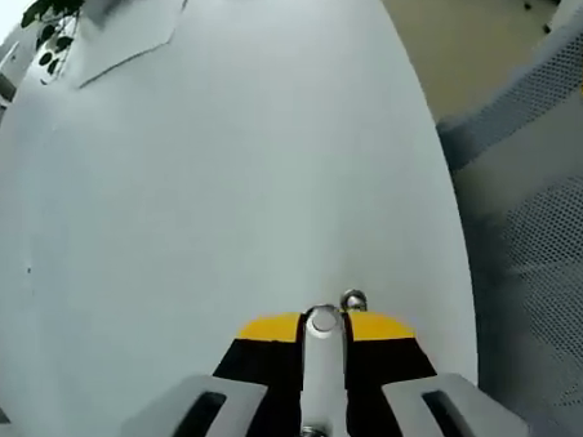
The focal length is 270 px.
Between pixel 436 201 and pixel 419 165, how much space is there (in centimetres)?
3.6

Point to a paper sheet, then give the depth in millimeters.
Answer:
(129, 19), 389 millimeters

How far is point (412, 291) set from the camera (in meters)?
0.198

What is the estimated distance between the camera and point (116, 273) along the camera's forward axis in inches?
9.81

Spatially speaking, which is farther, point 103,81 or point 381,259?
point 103,81

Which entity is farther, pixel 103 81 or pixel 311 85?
pixel 103 81

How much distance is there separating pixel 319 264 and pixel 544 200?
19.6 cm

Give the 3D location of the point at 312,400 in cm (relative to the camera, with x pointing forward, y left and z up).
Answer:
(19.1, -1.3, -15.3)

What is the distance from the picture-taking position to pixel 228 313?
220 mm

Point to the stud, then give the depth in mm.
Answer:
[352, 301], 201 mm

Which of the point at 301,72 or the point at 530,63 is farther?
the point at 301,72

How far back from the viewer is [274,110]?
0.842 feet

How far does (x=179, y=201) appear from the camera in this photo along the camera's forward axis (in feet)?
0.829

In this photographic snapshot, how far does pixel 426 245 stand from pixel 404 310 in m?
0.056

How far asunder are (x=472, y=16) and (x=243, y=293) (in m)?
1.946

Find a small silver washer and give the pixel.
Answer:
[324, 321]

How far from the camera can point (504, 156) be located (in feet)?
0.607

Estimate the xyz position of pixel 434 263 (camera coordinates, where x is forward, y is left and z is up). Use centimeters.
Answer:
(19.9, -11.5, -3.9)

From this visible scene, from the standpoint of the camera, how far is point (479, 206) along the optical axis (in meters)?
0.225

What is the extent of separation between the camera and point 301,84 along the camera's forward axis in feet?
0.850
